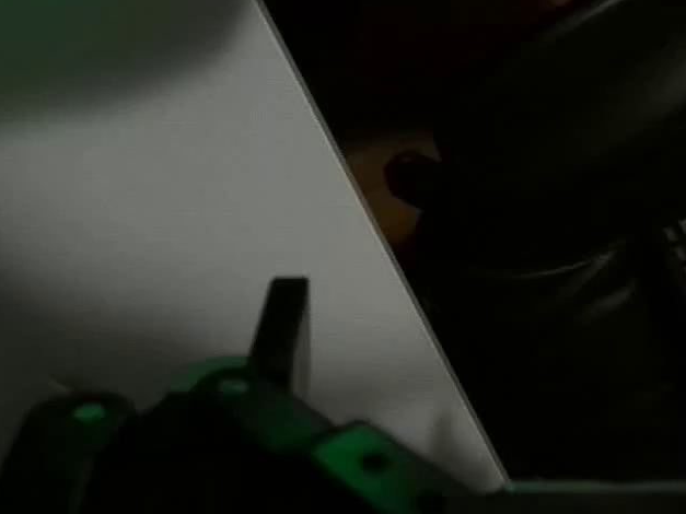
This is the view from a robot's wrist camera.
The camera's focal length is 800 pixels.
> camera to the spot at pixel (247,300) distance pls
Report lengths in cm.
50 cm
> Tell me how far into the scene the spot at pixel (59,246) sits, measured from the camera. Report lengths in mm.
507 mm
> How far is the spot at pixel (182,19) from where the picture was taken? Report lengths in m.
0.45 m
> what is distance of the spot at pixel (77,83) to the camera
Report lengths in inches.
18 in
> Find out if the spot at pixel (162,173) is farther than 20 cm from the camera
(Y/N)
Y
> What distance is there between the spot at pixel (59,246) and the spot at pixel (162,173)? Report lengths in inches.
3 in
